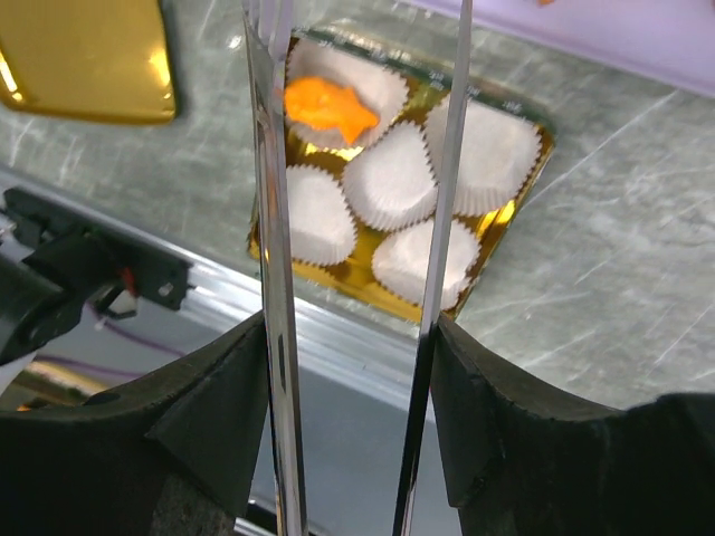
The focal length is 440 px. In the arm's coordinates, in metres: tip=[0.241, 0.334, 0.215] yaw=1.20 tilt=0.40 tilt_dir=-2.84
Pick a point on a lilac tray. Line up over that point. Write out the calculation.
Lilac tray: pixel (661, 39)
Where the gripper would land: (425, 159)
Error right in the image ≈ 0.125 m
Error up in the image ≈ 0.071 m
Image right, in the arm's axes = (cos(yaw), sin(yaw)) = (cos(1.20), sin(1.20)) = (0.362, 0.932)
Image up, in the arm's axes = (-sin(yaw), cos(yaw)) = (-0.932, 0.362)
Move = error right × image right + error up × image up = 0.125 × (0.362, 0.932) + 0.071 × (-0.932, 0.362) = (-0.021, 0.142) m
New position = tip + move = (0.241, 0.334) + (-0.021, 0.142) = (0.220, 0.476) m
Distance to move = √((-0.021)² + 0.142²) = 0.144 m
Already lined up (within 0.02 m)? 0.144 ≥ 0.02, so no
